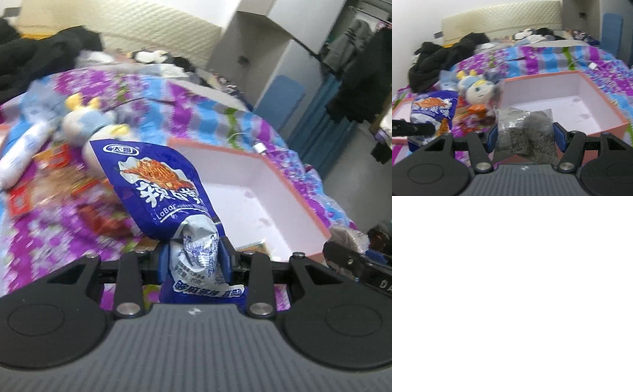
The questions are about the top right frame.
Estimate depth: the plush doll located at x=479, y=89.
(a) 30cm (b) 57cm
(b) 57cm
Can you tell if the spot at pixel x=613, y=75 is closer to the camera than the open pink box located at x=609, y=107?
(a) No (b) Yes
(a) No
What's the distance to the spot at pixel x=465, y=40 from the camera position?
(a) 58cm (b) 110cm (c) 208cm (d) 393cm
(b) 110cm
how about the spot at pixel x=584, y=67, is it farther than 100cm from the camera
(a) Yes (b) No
(b) No
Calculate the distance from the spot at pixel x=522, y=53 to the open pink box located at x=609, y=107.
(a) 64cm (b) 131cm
(a) 64cm
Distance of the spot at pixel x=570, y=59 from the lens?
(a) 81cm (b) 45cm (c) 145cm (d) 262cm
(a) 81cm
